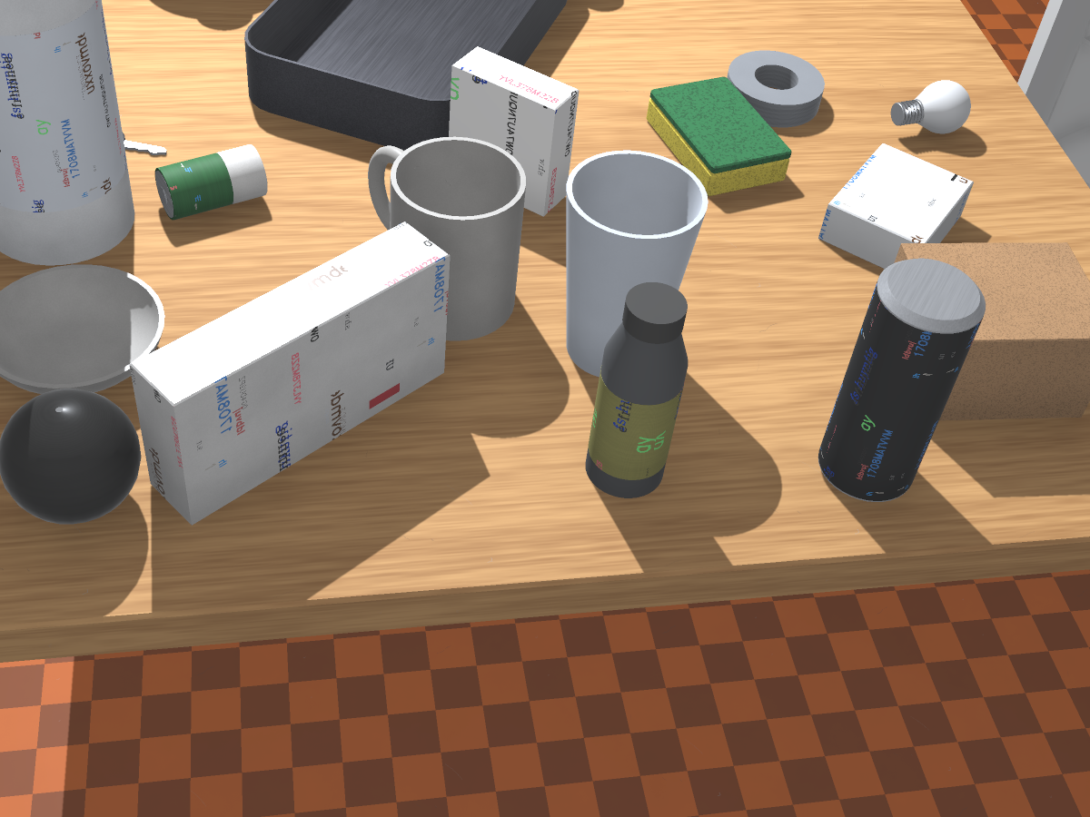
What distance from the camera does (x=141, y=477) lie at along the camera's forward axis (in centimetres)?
72.4

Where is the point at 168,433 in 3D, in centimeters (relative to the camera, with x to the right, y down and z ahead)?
(-17.9, 1.2, 66.4)

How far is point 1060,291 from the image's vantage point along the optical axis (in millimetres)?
794

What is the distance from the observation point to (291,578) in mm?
688

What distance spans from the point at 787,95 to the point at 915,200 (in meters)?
0.142

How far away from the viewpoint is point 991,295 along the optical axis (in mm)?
786

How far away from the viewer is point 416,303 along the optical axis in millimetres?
735

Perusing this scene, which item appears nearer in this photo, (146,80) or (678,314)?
(678,314)

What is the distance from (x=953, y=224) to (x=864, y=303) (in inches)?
4.34

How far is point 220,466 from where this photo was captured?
2.274 feet

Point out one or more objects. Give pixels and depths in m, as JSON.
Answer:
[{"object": "bowl", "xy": [76, 328], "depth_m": 0.789}, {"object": "mug", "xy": [466, 240], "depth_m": 0.761}]

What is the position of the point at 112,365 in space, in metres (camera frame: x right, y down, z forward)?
(-0.239, -0.024, 0.772)

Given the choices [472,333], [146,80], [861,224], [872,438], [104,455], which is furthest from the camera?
[146,80]

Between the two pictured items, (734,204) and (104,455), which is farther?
(734,204)

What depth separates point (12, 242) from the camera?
820mm

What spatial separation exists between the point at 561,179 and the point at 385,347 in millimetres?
220

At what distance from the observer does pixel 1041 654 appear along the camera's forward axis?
1.493 metres

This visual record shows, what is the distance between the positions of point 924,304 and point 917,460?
105 millimetres
